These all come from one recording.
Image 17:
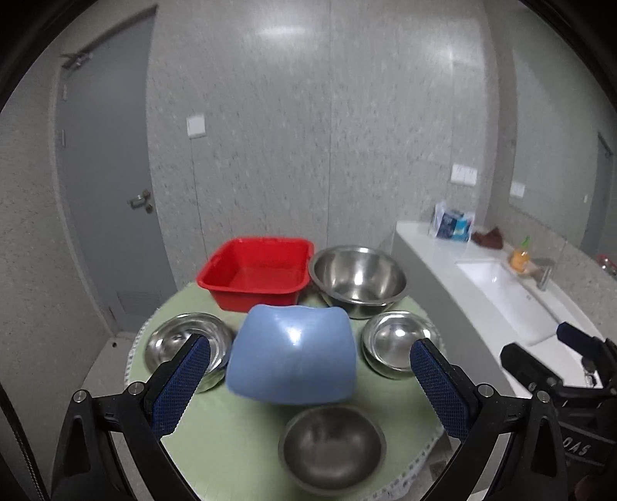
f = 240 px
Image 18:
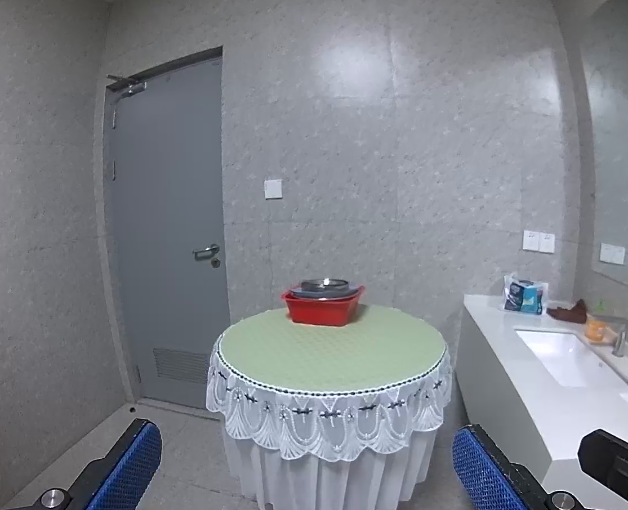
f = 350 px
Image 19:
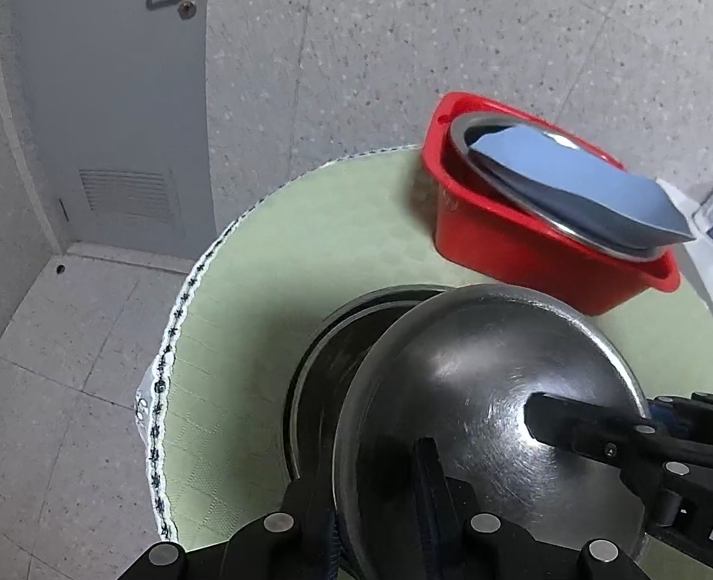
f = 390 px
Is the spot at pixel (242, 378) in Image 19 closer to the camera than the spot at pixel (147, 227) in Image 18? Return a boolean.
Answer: True
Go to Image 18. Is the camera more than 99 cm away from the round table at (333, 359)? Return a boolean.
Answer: False
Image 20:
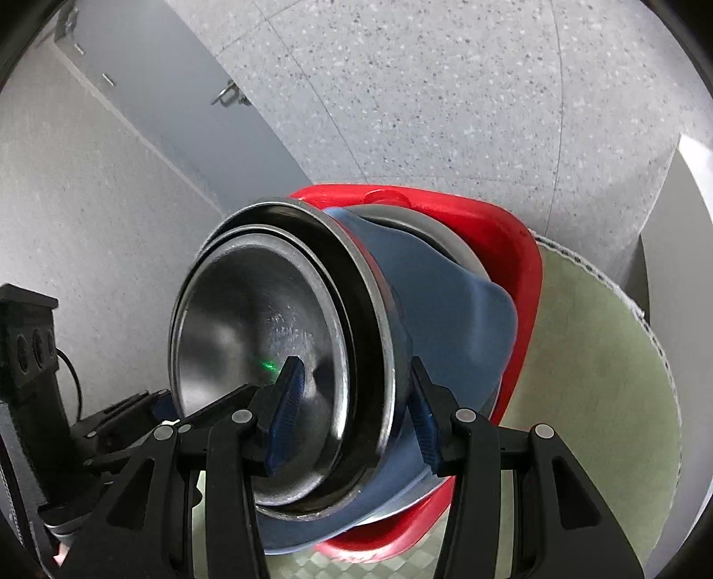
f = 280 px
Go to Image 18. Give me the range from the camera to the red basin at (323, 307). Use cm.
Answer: 95.5
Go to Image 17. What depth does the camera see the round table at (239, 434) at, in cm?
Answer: 27.8
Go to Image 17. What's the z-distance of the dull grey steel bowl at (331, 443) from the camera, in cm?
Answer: 26.3
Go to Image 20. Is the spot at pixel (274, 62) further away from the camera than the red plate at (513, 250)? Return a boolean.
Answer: True
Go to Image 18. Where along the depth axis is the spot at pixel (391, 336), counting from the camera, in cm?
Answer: 90.8
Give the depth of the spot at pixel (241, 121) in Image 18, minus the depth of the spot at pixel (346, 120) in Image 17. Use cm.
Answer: 91.9
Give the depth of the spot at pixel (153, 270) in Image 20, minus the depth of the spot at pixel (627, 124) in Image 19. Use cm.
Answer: 58.3
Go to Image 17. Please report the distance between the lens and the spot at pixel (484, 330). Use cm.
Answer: 54.6
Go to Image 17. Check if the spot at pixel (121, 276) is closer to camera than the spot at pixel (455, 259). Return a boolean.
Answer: False
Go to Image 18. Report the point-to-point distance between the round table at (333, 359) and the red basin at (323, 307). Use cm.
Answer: 19.5
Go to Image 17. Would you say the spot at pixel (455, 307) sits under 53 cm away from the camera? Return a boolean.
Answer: False
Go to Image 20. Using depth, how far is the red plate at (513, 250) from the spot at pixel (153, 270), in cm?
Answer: 175.7
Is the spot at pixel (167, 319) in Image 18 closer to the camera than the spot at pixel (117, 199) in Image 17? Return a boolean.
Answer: False
